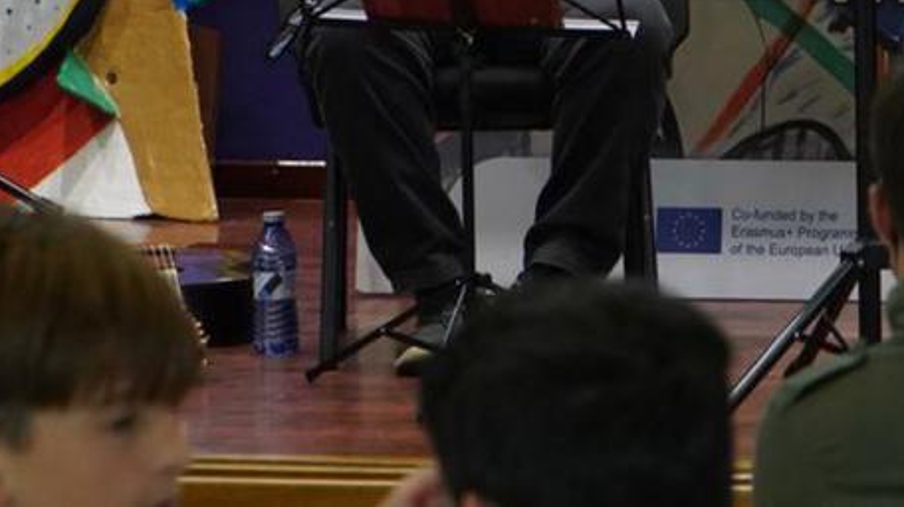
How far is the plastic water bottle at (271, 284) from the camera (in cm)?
944.5
